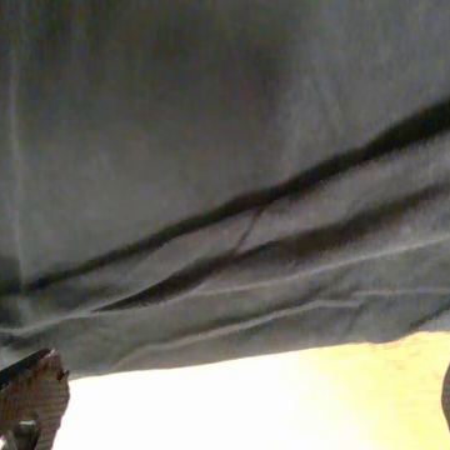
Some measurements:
The black fabric near (181, 183) is on the left or the right of the end effector? Left.
How much distance separates the camera from the black fabric near (181, 183)? Roughly 8.8 inches.
